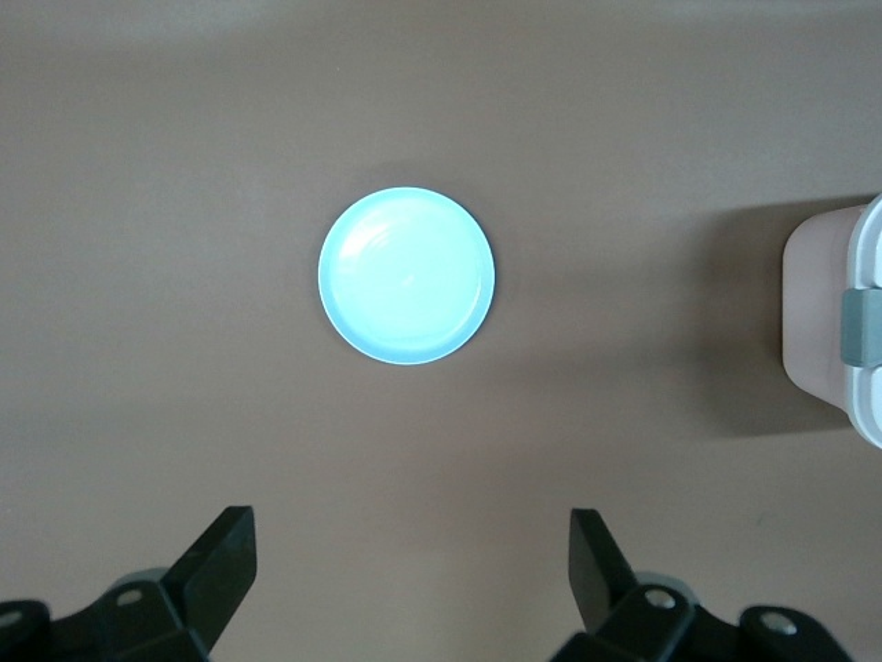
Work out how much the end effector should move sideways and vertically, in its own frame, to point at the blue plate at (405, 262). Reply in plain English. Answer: In gripper coordinates, pointing the fingers straight at the blue plate at (405, 262) calls for a shift of 33mm left and 105mm up.
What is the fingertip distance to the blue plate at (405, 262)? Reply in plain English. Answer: The gap from the gripper tips to the blue plate at (405, 262) is around 434mm.
